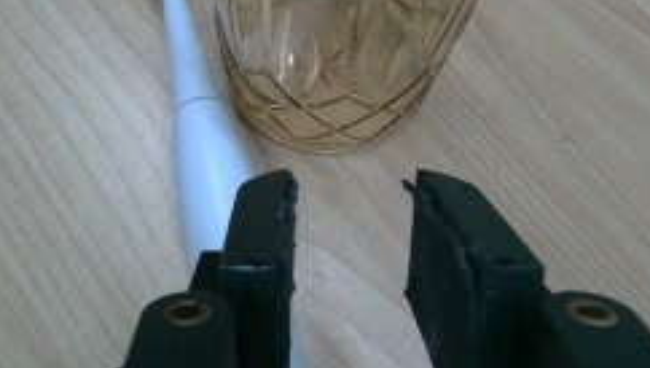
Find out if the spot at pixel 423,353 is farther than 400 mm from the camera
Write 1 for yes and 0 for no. 0
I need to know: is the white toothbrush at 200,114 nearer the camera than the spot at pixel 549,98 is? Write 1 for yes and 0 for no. 1
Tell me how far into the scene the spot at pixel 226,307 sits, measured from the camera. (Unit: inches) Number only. 2.9
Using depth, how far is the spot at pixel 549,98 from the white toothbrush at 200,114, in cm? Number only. 12.2
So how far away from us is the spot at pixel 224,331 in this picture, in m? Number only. 0.068
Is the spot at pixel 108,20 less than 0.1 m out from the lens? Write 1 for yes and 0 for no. 0
